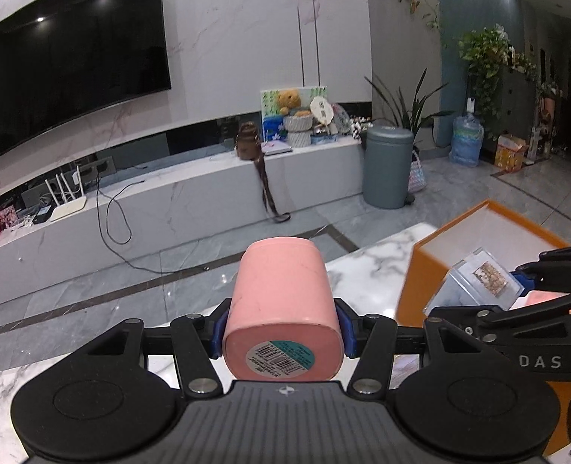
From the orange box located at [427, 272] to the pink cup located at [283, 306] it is 212 mm.
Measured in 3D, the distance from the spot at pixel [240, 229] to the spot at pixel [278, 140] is 524 mm.
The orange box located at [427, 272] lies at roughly 261 mm from the camera.
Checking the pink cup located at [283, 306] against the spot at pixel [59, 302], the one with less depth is the pink cup located at [283, 306].
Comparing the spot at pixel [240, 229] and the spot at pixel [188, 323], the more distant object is the spot at pixel [240, 229].
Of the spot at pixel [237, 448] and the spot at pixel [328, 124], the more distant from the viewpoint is the spot at pixel [328, 124].
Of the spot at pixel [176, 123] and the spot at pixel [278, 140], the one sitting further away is the spot at pixel [278, 140].
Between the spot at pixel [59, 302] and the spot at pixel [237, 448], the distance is 1394 mm.
